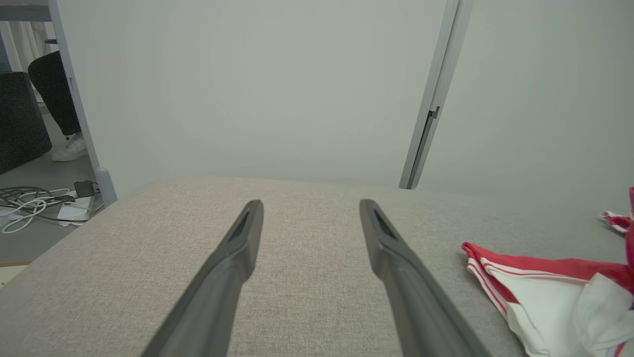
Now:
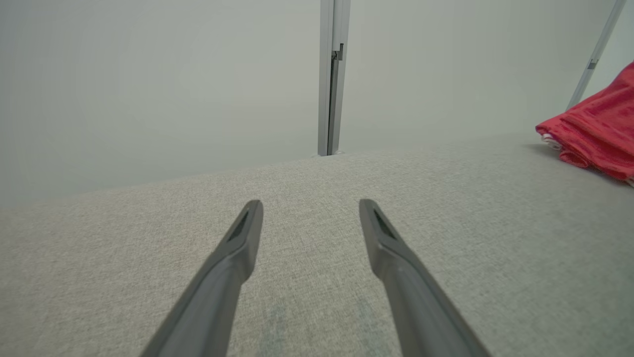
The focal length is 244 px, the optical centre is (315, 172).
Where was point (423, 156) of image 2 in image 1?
[485, 205]
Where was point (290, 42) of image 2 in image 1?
[397, 102]
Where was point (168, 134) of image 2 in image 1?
[300, 151]
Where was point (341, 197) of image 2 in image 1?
[419, 215]
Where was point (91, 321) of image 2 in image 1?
[301, 234]
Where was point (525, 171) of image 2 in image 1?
[565, 233]
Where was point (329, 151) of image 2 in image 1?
[408, 187]
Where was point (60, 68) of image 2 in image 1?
[254, 101]
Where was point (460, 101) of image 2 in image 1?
[544, 167]
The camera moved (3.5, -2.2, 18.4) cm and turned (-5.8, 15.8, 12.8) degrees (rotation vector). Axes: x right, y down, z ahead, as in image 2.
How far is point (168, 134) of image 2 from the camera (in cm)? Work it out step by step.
Match in image 1: (300, 151)
Lens distortion: small
With the camera's turn undone = (300, 151) rotated by (5.8, -15.8, -12.8) degrees = (222, 136)
Shift in x = 222 − 168 = 54 px
Pixels from centre = 222 − 315 = -93 px
Depth = (focal length × move right − pixels from centre × move ahead) / shift = (244 × 3.5 − (-93) × 18.4) / 54 = (854 − (-1711.2)) / 54 = 2565.2 / 54 = 47.5 cm
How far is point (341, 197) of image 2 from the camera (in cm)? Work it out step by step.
Match in image 1: (419, 215)
Lens distortion: small
With the camera's turn undone = (419, 215) rotated by (5.8, -15.8, -12.8) degrees = (350, 173)
Shift in y = 173 − 197 = -24 px
Pixels from centre = 173 − 172 = 1 px
Depth = (focal length × move down − pixels from centre × move ahead) / shift = (244 × (-2.2) − 1 × 18.4) / (-24) = (-536.8 − 18.4) / (-24) = -555.2 / (-24) = 23.1 cm
